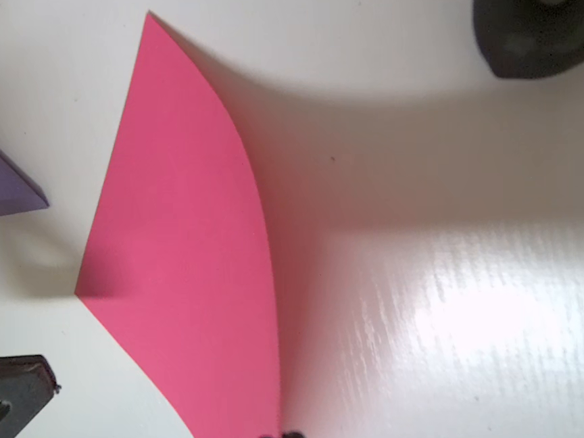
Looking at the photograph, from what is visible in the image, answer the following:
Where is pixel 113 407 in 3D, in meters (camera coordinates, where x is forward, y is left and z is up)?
(0.231, 0.092, -0.090)

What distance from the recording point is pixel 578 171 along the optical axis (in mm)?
101

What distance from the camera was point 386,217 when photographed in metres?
0.125

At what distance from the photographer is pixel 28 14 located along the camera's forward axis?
16.3 centimetres

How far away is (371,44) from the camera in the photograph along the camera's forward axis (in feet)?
0.362

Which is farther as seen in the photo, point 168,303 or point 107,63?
point 168,303

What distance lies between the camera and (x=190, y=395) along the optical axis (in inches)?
7.60

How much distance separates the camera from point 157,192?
0.530 ft

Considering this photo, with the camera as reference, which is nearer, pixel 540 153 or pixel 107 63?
pixel 540 153

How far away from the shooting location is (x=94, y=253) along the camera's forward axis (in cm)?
19.3

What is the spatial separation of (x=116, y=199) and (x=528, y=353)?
145 mm

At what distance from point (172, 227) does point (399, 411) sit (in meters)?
0.095

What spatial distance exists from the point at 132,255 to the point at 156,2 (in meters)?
0.090

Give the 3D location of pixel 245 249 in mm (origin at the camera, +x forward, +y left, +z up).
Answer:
(151, 16, -9)

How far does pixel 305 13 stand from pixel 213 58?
0.105ft

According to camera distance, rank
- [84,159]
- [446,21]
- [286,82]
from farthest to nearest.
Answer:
[84,159] → [286,82] → [446,21]

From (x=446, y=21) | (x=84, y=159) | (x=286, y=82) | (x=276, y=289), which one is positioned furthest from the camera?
(x=84, y=159)

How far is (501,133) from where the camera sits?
0.105 metres

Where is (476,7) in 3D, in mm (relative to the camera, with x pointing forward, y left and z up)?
(89, -36, 38)

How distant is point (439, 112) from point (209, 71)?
6.8cm

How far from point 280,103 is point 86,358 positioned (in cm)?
17.2

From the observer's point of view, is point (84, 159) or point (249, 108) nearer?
point (249, 108)

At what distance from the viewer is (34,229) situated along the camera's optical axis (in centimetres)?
21.0
